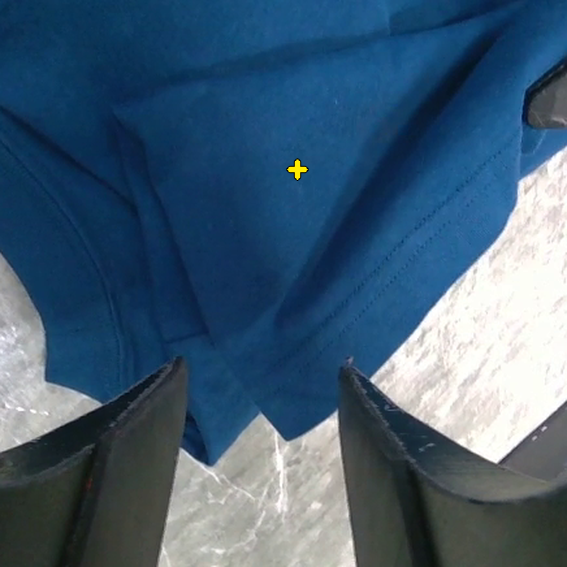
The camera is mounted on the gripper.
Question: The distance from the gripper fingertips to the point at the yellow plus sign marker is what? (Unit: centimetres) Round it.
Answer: 7 cm.

